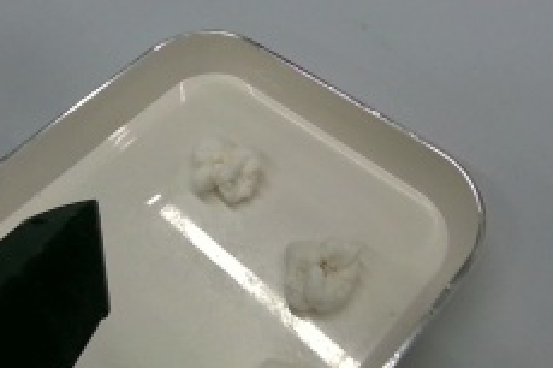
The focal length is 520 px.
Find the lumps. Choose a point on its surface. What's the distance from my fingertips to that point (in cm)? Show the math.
Where the fingertips would meet: pixel (331, 215), depth ≈ 11.2 cm
Lumps: pixel (325, 272), depth ≈ 16.0 cm
Forward = object depth - fingertip depth = 16.0 - 11.2 = 4.8 cm
Right of the fingertips ≈ 0.2 cm
Down from the fingertips ≈ 2.0 cm
Straight-line distance = √(forward² + right² + down²) = √(4.8² + 0.2² + 2.0²) = 5.2 cm
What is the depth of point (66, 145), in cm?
20.3
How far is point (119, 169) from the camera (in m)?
0.204
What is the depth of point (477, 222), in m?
0.156
